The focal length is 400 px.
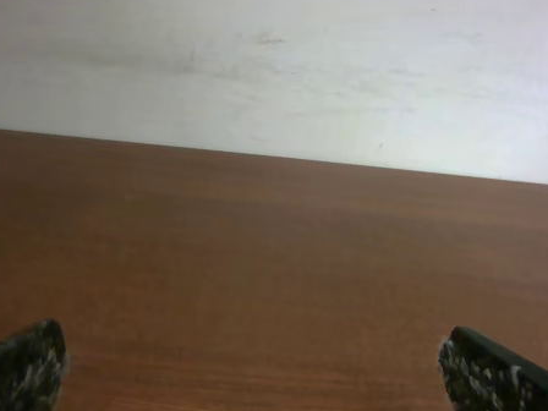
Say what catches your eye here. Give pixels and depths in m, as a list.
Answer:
- pale scuffed wall (299,69): 0.567 m

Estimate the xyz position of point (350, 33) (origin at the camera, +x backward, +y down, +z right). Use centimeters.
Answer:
(-53.8, -23.3, 10.3)

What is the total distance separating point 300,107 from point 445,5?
0.748 ft

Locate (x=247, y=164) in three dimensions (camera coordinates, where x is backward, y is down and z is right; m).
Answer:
(-0.599, -0.062, -0.040)

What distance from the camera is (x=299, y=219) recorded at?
0.474 metres

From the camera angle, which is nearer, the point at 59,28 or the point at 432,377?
the point at 432,377

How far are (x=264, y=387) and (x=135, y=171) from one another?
0.370m

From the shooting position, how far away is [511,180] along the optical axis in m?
0.626

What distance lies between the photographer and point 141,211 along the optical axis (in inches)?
18.18

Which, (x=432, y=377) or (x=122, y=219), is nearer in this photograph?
(x=432, y=377)

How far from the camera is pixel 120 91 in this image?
0.602m

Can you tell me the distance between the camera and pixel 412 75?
55.9cm

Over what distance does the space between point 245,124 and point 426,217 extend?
29.6 centimetres

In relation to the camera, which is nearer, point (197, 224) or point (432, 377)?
point (432, 377)

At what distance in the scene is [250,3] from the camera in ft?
1.732

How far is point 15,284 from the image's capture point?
34.2cm

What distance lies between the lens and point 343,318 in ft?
1.118

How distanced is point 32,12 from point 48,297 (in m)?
0.447
